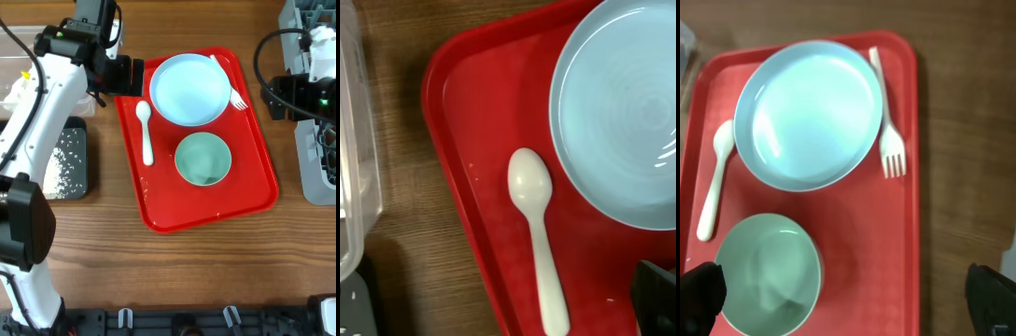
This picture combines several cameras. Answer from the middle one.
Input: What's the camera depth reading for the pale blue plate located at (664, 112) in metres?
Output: The camera is 0.255 m from the pale blue plate located at (664, 112).
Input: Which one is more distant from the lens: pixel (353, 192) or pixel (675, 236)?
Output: Pixel (675, 236) is further away.
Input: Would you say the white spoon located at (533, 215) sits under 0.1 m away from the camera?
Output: No
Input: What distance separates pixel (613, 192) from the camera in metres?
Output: It's 0.252 m away.
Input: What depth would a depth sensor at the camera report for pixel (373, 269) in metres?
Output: About 0.233 m from the camera.
